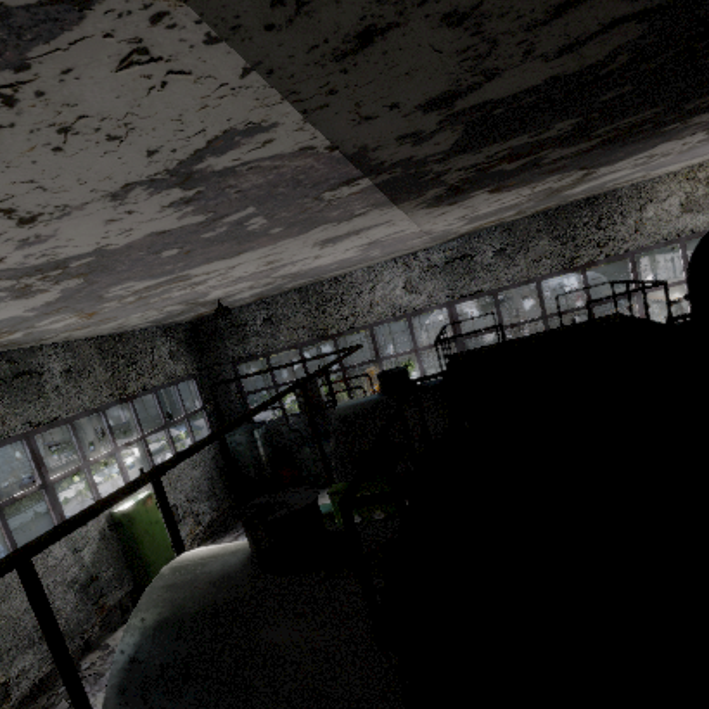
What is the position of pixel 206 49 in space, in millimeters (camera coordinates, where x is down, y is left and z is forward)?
(-1338, 675, 2652)

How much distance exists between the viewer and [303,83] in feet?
11.0

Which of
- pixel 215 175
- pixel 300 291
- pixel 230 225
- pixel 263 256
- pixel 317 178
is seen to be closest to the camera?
pixel 215 175

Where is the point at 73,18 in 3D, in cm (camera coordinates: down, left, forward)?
(-120, 103, 214)

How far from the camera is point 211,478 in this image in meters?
18.5

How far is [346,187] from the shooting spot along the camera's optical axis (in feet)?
20.6

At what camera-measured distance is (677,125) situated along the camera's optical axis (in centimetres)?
897

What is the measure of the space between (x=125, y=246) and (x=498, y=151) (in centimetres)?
431

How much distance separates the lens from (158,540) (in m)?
14.1

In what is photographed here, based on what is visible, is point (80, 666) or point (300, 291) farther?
point (300, 291)

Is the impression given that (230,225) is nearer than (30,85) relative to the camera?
No

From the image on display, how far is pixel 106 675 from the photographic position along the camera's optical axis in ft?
33.1

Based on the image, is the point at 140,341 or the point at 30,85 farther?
the point at 140,341

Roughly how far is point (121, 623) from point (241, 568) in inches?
396

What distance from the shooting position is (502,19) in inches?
133

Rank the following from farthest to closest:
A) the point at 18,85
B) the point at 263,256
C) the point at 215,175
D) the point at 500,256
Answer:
the point at 500,256
the point at 263,256
the point at 215,175
the point at 18,85

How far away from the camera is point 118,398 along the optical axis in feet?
49.2

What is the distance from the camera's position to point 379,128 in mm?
4606

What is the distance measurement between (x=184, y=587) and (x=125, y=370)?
1224 centimetres

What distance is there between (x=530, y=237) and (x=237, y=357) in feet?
34.3

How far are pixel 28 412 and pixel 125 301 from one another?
14.3 ft

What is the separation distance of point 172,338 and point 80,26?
17232 millimetres

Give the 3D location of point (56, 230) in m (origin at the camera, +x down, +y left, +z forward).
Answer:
(-0.98, 2.45, 4.55)
